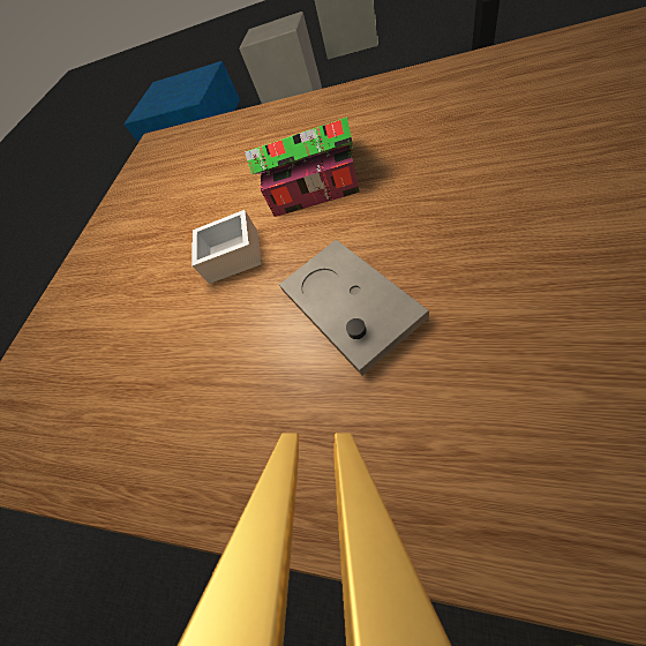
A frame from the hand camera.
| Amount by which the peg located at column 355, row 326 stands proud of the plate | 0.4 inches |
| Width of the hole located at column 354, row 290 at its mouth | 0.5 inches |
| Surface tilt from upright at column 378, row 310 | 90° |
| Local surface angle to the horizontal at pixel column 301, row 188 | 90° |
